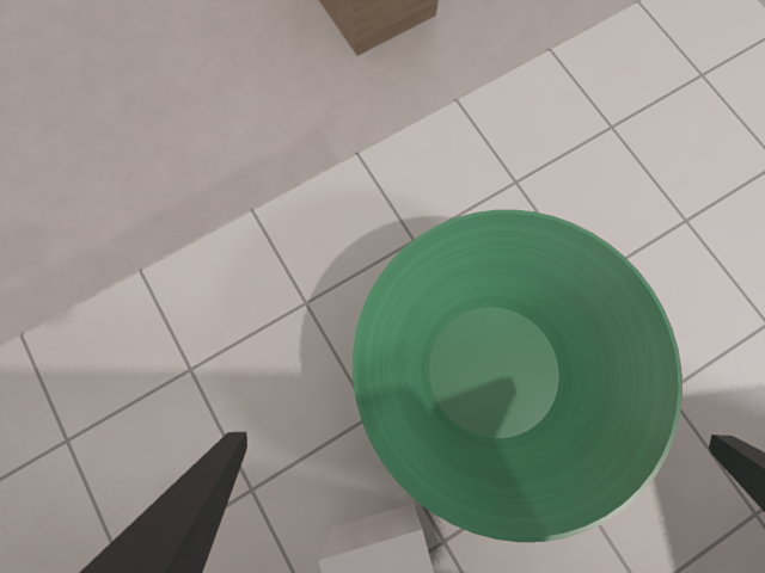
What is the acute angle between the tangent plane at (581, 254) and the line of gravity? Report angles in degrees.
38

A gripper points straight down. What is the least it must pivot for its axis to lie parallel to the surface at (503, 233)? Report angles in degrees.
38

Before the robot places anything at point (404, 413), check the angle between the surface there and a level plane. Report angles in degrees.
52

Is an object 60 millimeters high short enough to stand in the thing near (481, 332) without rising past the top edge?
No.

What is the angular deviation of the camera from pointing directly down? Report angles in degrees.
14

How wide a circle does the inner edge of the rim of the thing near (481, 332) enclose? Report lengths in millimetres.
95

